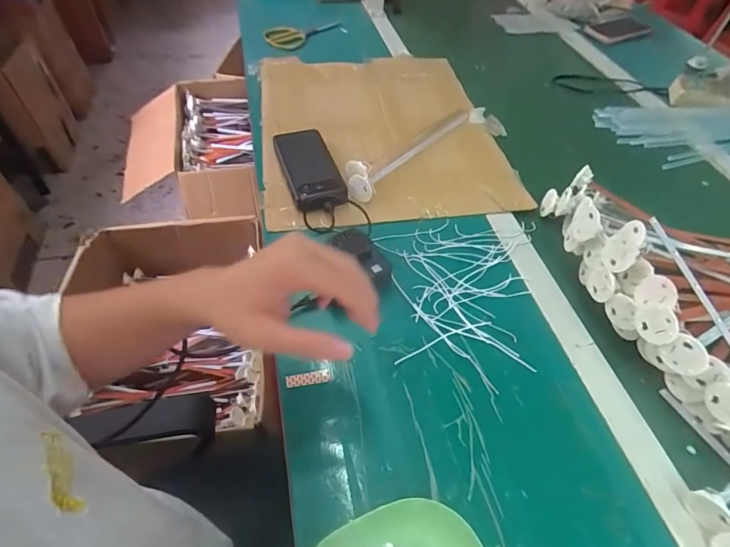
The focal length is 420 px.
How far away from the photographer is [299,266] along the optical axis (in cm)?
29.2

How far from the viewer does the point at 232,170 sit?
4.076 feet

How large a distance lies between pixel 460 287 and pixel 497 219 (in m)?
0.146

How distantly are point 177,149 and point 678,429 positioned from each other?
1.471m

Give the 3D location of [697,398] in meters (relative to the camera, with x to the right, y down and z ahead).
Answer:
(0.322, 0.121, 0.408)

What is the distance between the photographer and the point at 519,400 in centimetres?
41.6

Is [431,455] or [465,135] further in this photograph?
[465,135]

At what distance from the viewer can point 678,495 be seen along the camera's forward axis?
36.1 cm

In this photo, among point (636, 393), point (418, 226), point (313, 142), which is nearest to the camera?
point (636, 393)

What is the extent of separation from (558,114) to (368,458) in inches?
28.76

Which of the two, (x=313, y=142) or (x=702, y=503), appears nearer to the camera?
(x=702, y=503)

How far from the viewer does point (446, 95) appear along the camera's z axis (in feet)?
2.557

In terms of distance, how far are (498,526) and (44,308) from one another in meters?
0.434

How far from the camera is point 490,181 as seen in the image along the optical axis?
628 mm

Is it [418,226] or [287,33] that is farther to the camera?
[287,33]

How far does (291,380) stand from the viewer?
0.419m

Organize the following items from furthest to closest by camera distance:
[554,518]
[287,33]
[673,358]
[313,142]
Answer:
[287,33] → [313,142] → [673,358] → [554,518]

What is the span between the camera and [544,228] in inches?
23.17

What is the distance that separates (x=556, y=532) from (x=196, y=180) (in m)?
1.277

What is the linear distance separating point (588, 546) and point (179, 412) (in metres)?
0.475

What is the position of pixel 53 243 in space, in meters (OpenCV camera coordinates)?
(-1.223, -0.117, 1.652)

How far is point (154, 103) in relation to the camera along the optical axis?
170.5cm

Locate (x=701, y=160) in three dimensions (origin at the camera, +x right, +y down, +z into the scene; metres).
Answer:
(0.573, -0.192, 0.717)
